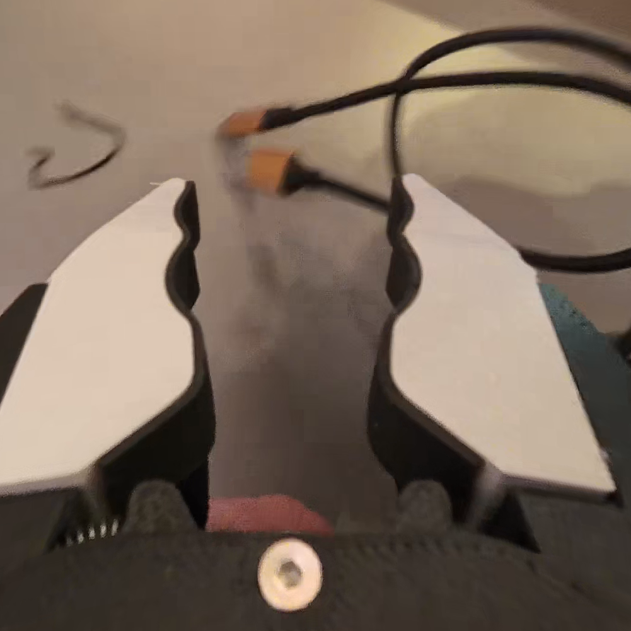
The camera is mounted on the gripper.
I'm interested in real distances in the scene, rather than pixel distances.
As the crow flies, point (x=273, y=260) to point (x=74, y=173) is 0.083 metres.
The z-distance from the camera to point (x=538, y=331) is 0.084 metres.
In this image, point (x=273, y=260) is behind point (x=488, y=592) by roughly 0.132 metres.
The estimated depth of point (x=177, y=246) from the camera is 0.097 metres.
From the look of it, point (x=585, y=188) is 0.210 metres from the camera.
